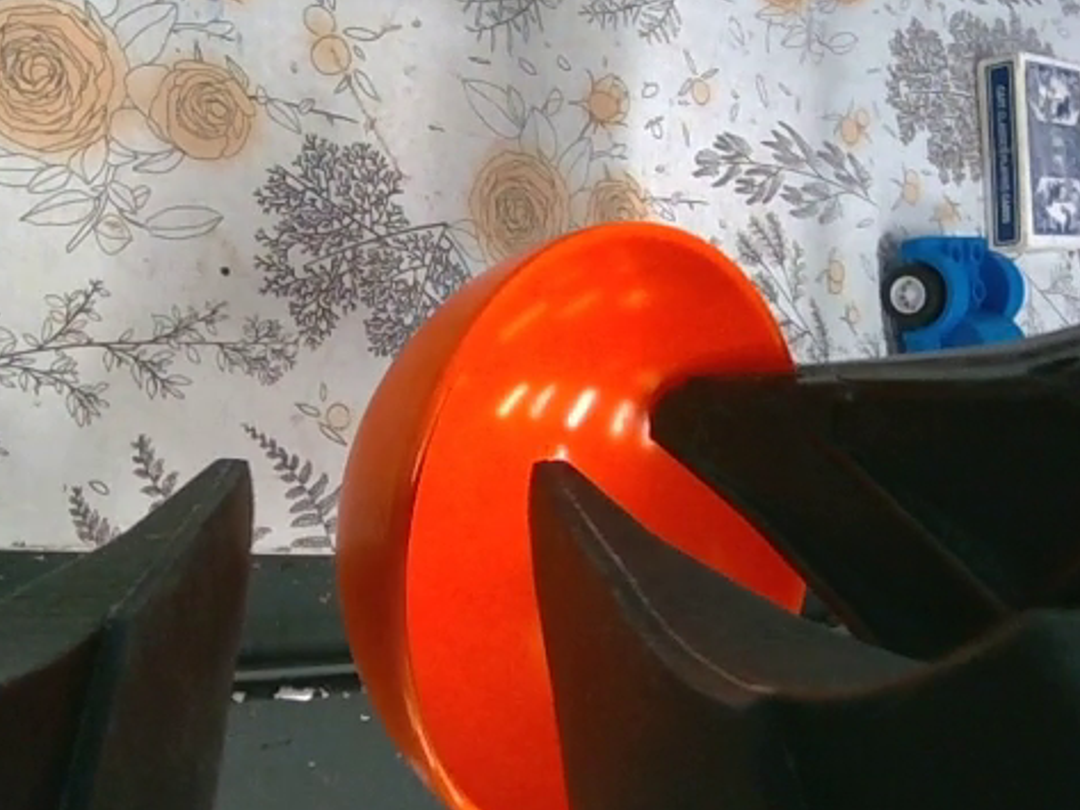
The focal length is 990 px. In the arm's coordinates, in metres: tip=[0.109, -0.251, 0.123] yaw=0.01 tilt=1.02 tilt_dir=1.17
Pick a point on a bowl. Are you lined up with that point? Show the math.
Bowl: at (622, 311)
Where the gripper would land if lowered vertically: (392, 469)
Error right in the picture ≈ 0.064 m
Error up in the picture ≈ 0.027 m
Picture right, in the arm's axes = (cos(yaw), sin(yaw)) = (cos(0.01), sin(0.01)) = (1.000, 0.010)
Picture up, in the arm's axes = (-sin(yaw), cos(yaw)) = (-0.010, 1.000)
Move = error right × picture right + error up × picture up = 0.064 × (1.000, 0.010) + 0.027 × (-0.010, 1.000) = (0.064, 0.028) m
Goal = tip + move = (0.109, -0.251) + (0.064, 0.028) = (0.173, -0.223) m
Length of the move = √(0.064² + 0.028²) = 0.070 m
Lined up (within 0.02 m)? 0.070 ≥ 0.02, so no
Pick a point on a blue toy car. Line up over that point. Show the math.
Blue toy car: at (950, 279)
Where the gripper would land if lowered vertically: (392, 469)
Error right in the picture ≈ 0.308 m
Error up in the picture ≈ 0.052 m
Picture right, in the arm's axes = (cos(yaw), sin(yaw)) = (cos(0.01), sin(0.01)) = (1.000, 0.010)
Picture up, in the arm's axes = (-sin(yaw), cos(yaw)) = (-0.010, 1.000)
Move = error right × picture right + error up × picture up = 0.308 × (1.000, 0.010) + 0.052 × (-0.010, 1.000) = (0.307, 0.055) m
Goal = tip + move = (0.109, -0.251) + (0.307, 0.055) = (0.416, -0.196) m
Length of the move = √(0.307² + 0.055²) = 0.312 m
Already lined up (within 0.02 m)? 0.312 ≥ 0.02, so no
